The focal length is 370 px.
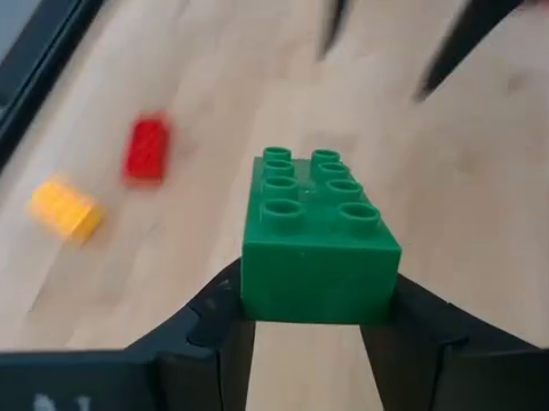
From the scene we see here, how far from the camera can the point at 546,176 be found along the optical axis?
0.27m

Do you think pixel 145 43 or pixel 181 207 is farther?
pixel 145 43

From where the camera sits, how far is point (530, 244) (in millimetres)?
249

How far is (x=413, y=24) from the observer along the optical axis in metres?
0.35

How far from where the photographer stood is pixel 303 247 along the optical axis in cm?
7.2

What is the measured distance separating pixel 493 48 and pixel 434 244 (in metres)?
0.19

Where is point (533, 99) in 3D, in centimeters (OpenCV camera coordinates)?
(20.6, -8.4, 29.3)

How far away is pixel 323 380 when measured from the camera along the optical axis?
0.24 metres

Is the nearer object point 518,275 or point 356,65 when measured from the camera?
point 518,275

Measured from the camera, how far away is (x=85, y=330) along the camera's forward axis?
289mm

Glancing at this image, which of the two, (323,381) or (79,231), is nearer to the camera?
(323,381)

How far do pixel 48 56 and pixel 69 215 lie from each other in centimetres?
22.0

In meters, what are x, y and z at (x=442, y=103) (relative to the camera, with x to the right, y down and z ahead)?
(0.139, -0.085, 0.308)

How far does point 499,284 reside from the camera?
24.3 centimetres

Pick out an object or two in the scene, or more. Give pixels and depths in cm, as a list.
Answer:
- green block (321, 239): 7.4 cm

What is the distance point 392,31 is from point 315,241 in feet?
1.13

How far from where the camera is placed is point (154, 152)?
1.065 feet
